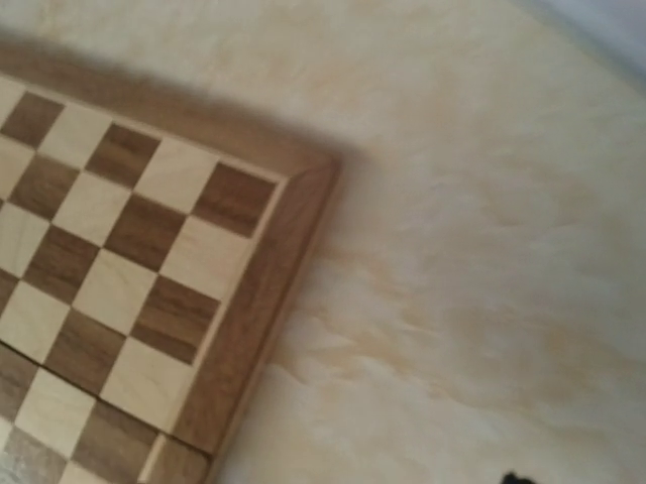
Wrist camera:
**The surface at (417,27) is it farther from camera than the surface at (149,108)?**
Yes.

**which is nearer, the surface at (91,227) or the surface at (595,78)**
The surface at (91,227).

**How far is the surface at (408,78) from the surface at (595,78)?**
119 mm.

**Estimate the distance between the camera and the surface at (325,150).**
268 mm.

